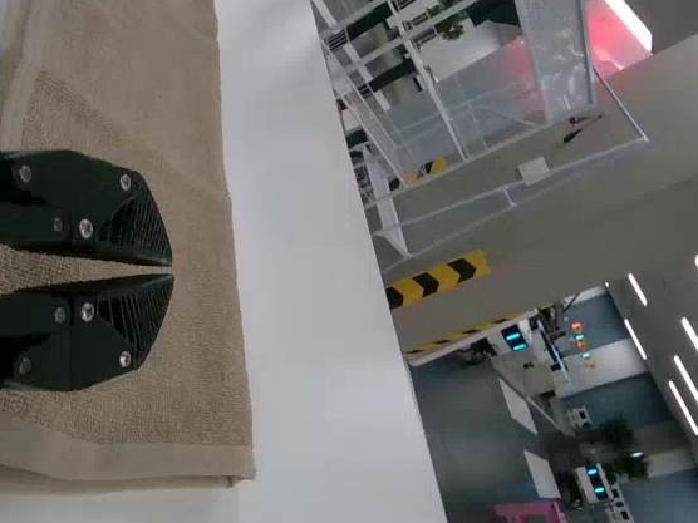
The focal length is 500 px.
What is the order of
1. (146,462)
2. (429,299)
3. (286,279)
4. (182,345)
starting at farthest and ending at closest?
(429,299) → (286,279) → (182,345) → (146,462)

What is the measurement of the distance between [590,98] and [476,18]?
606 millimetres

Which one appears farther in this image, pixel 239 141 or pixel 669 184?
pixel 669 184

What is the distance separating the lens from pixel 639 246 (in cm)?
248.6

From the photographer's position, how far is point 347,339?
0.502m

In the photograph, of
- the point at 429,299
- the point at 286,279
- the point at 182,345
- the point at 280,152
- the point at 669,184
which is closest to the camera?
the point at 182,345

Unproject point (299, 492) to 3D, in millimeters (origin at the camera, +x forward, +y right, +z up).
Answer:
(328, -33, -156)

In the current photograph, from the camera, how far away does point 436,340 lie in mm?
3049

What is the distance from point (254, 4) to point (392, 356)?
51.8 centimetres

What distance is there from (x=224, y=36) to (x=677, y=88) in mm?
2361

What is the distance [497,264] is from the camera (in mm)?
2348

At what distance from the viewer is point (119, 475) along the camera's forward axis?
0.203 meters

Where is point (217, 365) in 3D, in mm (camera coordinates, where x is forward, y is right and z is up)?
(276, -74, -59)

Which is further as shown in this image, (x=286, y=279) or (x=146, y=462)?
(x=286, y=279)

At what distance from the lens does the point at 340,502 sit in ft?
1.204

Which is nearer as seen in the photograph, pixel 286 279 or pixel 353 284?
pixel 286 279

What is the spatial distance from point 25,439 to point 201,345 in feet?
0.354

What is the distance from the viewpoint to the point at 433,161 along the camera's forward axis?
274.7 centimetres

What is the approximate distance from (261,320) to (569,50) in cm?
175.6

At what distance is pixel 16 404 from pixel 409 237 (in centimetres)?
244.3

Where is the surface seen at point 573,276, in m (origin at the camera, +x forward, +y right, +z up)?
(2.624, 1.180, -0.080)

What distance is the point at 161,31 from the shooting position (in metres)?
0.379

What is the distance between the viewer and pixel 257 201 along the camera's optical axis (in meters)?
0.454
